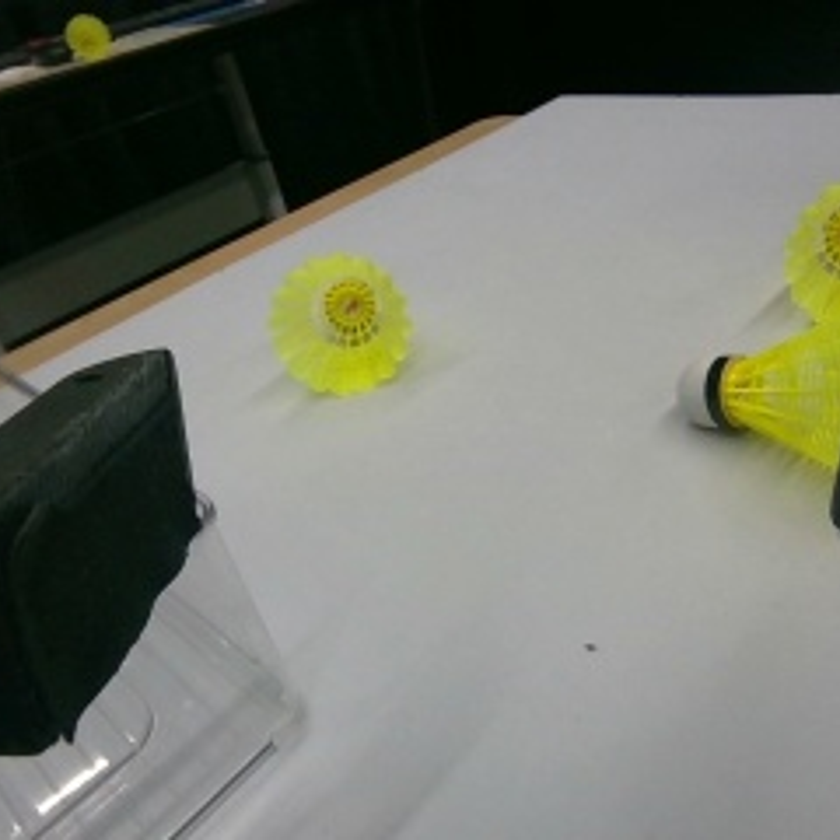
### How wide is the yellow shuttlecock at x=341, y=320 from the gripper's point of view?
Options: 60 millimetres | 39 millimetres
60 millimetres

### In this picture, how far from the camera is the yellow shuttlecock at x=341, y=320?
Options: 609 millimetres | 353 millimetres
353 millimetres

